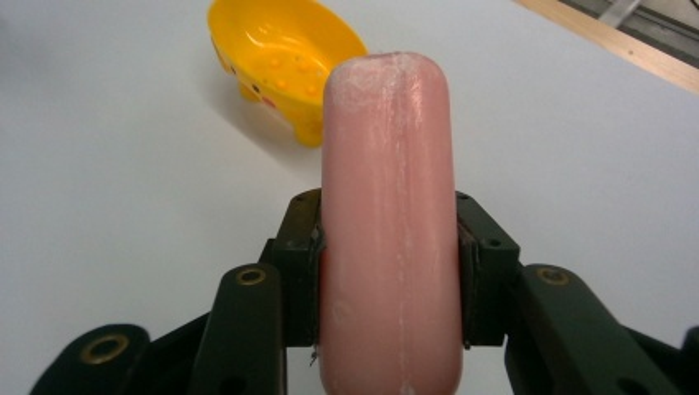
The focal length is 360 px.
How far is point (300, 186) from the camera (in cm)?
23.6
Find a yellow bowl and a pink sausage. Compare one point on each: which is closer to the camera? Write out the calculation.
Yellow bowl: at (282, 40), depth ≈ 25.6 cm
Pink sausage: at (389, 344), depth ≈ 7.2 cm
Compare the depths: 7.2 < 25.6
Answer: pink sausage
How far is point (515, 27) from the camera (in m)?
0.304
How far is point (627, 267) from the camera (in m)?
0.211
